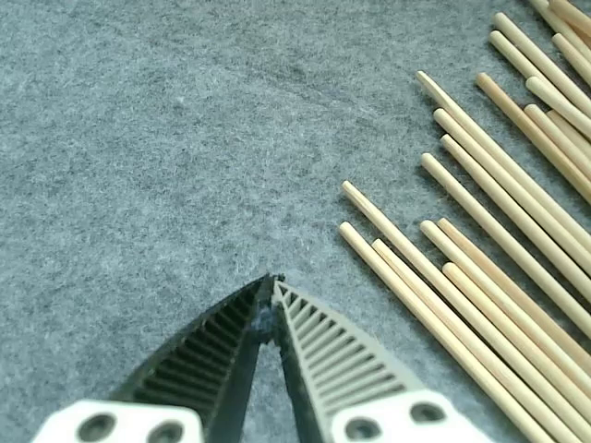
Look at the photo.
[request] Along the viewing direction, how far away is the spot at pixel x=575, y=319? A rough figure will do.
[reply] Looks like 15cm.
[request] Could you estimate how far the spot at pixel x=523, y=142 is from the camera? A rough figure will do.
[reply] Around 18cm.
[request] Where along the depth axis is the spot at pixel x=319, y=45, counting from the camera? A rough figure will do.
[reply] About 21cm.
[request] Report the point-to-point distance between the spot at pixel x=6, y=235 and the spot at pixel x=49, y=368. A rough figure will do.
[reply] roughly 6cm
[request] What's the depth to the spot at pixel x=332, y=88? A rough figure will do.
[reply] About 20cm.
